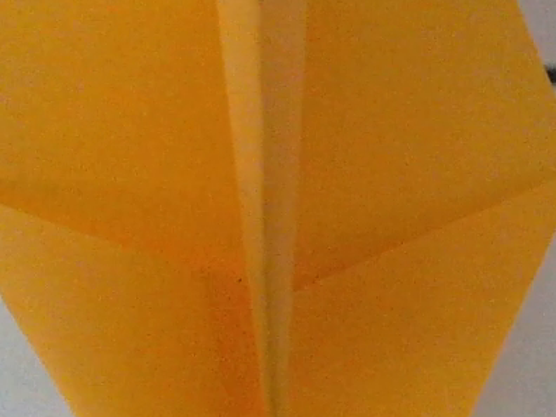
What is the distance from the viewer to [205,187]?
83 mm

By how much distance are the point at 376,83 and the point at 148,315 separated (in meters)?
0.049

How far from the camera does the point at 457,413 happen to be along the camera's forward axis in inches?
3.91

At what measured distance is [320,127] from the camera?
8.2cm

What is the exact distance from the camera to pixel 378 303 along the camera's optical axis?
83mm

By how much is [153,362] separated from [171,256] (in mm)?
20

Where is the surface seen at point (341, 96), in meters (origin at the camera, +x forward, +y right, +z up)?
(0.083, 0.009, 0.016)

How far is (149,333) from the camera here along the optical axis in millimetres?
84

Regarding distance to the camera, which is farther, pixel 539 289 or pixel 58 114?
pixel 539 289

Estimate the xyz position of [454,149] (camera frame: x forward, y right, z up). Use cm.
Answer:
(8.4, 2.6, 0.9)

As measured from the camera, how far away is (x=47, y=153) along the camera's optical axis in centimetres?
8.1

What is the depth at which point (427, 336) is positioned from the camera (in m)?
0.089

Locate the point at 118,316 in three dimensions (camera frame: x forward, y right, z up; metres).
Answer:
(0.084, -0.025, -0.017)

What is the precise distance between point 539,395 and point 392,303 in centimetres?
5.0

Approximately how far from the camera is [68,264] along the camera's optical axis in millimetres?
82

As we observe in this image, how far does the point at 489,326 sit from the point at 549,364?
0.027 metres

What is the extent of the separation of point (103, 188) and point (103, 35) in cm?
2.5

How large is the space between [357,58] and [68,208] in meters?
0.048

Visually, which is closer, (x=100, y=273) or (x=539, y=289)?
(x=100, y=273)

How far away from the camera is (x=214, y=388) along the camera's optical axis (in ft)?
0.286

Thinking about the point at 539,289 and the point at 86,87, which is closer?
the point at 86,87
